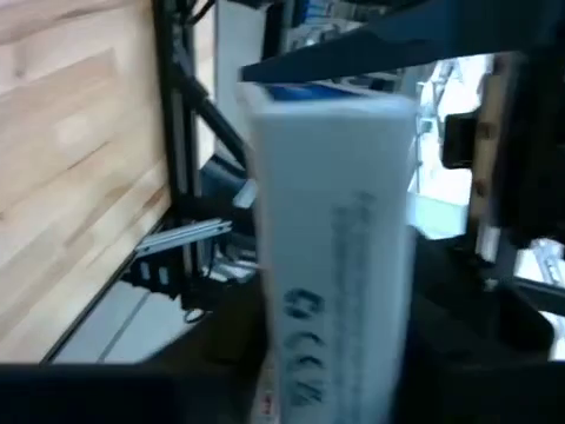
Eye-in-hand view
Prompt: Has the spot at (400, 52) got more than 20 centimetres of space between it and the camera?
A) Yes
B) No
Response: B

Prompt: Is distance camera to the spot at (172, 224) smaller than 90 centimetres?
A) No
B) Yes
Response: B

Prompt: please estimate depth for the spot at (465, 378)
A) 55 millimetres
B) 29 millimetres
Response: A

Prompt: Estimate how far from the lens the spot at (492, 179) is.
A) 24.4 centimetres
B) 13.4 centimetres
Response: B

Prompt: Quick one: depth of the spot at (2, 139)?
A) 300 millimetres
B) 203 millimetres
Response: A

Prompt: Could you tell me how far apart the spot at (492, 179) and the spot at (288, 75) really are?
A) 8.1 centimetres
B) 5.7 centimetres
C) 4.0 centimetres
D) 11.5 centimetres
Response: A

